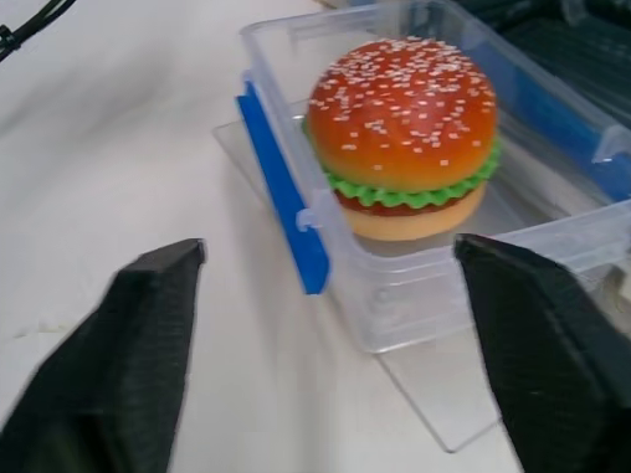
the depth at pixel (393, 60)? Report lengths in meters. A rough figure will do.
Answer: 0.23 m
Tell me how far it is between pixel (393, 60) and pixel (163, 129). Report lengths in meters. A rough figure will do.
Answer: 0.21 m
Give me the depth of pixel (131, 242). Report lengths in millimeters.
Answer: 293 mm
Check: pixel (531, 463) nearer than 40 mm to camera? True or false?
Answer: false
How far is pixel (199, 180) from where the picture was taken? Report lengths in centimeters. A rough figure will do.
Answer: 33 cm
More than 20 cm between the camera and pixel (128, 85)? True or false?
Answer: true
